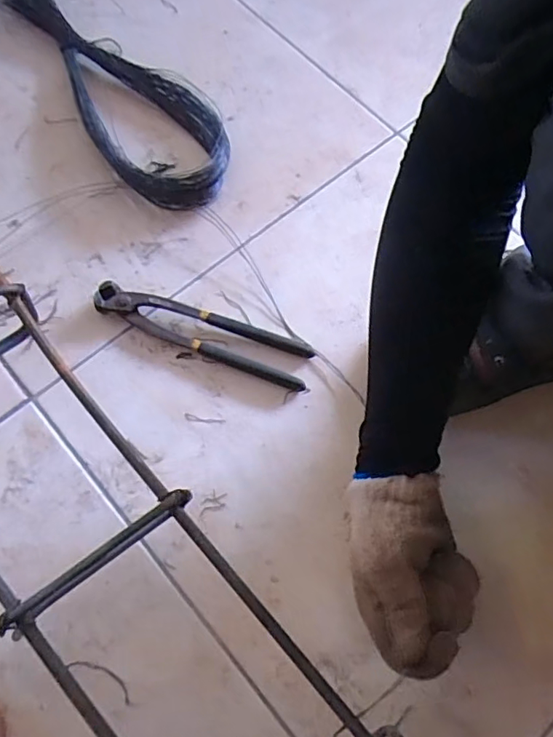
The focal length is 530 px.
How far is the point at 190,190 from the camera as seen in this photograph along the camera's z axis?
0.557m

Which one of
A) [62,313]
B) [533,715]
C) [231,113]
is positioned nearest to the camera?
[533,715]

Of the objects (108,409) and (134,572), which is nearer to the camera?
(134,572)

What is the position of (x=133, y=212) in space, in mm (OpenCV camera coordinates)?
(-152, -166, 566)

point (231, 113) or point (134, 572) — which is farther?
point (231, 113)

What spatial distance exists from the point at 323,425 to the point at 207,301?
0.170m

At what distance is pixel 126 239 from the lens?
56.1 cm

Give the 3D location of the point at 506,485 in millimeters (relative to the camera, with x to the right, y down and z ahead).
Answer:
(209, 106, 484)

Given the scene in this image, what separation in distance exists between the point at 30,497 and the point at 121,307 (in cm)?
19.1

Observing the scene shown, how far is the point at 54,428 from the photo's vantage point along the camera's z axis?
0.492 meters

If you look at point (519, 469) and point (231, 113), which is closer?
point (519, 469)

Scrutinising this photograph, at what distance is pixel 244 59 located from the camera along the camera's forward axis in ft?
2.131

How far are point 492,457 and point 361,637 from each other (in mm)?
196

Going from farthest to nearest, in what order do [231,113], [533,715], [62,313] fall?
[231,113] → [62,313] → [533,715]

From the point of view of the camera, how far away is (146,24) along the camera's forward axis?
625 mm

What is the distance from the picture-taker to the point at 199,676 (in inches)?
16.84

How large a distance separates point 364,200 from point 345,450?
286mm

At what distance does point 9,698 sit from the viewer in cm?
41.5

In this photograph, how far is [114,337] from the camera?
522mm

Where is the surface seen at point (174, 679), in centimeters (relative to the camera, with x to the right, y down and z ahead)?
(-8.2, 24.8, 42.5)

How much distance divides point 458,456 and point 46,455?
37.4 cm

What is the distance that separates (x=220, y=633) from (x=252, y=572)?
0.054 m

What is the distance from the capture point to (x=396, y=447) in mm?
413
